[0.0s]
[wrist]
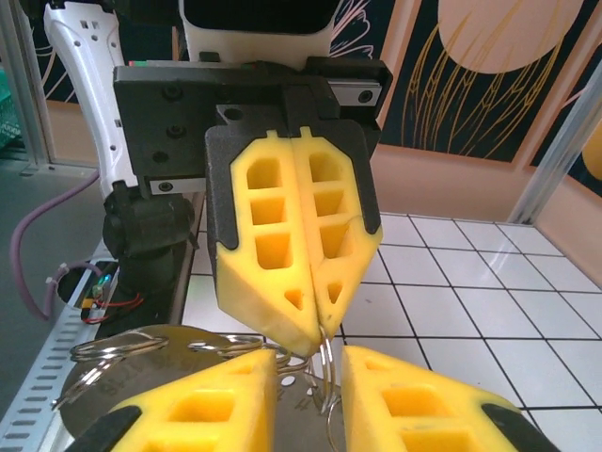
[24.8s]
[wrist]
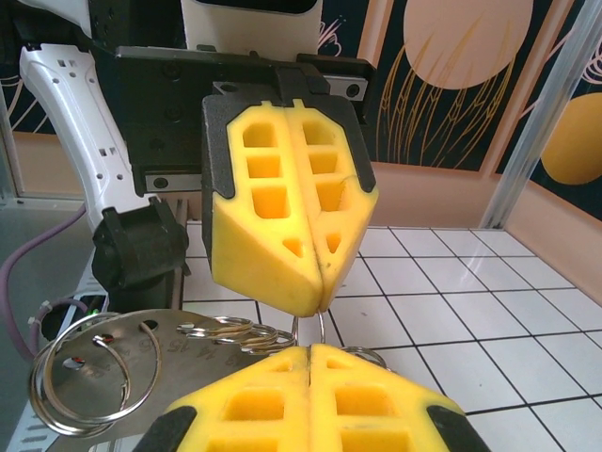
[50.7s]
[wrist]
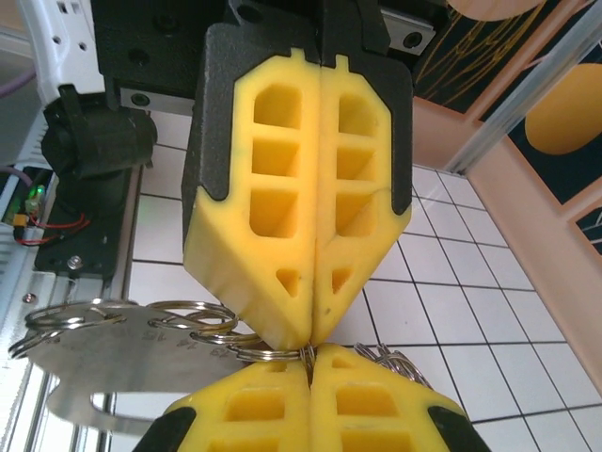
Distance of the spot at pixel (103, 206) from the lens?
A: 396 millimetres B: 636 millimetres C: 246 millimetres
A
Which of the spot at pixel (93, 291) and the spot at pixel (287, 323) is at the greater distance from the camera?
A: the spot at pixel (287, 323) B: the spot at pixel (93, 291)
B
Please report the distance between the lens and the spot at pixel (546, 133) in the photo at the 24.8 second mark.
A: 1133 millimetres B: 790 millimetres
B
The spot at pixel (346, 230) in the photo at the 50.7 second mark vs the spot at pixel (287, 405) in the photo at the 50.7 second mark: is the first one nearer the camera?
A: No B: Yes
A
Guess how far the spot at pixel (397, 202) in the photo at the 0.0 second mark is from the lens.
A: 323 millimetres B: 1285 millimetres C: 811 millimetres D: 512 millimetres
C
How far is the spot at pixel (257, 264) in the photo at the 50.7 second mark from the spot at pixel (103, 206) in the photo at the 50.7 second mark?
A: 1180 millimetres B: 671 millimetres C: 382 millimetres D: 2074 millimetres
C
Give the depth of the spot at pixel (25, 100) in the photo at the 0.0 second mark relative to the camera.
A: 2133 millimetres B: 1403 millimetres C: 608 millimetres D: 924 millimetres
C
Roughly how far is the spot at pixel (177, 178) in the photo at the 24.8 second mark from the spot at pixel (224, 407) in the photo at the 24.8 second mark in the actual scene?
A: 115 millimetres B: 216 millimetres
A
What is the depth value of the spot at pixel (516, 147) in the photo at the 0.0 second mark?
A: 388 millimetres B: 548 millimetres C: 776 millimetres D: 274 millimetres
C
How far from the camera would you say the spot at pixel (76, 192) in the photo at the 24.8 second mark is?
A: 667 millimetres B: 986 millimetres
A
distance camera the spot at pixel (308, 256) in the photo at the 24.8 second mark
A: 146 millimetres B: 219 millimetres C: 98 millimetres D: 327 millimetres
C
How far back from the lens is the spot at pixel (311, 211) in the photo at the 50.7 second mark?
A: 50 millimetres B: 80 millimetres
B
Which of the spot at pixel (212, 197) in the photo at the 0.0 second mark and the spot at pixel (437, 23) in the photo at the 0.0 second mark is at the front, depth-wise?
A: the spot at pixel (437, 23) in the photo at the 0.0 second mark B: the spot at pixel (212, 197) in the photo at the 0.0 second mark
B
